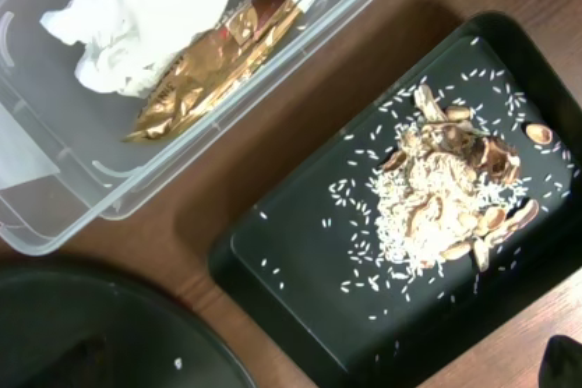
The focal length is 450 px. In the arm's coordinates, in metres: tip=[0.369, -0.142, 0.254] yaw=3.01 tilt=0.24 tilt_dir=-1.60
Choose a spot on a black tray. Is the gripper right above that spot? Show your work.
Black tray: at (369, 339)
Spot straight below the gripper: (333, 174)
Gap right in the picture ≈ 0.031 m
Gap up in the picture ≈ -0.142 m
Picture right, in the arm's axes = (cos(yaw), sin(yaw)) = (cos(3.01), sin(3.01)) = (-0.991, 0.131)
Picture up, in the arm's axes = (-sin(yaw), cos(yaw)) = (-0.131, -0.991)
Move = gap right · picture right + gap up · picture up = 0.031 · (-0.991, 0.131) + (-0.142) · (-0.131, -0.991) = (-0.012, 0.145) m
Goal = tip + move = (0.369, -0.142) + (-0.012, 0.145) = (0.357, 0.003) m
Length of the move = √((-0.012)² + 0.145²) = 0.145 m
Lined up (within 0.02 m)? 0.145 ≥ 0.02, so no
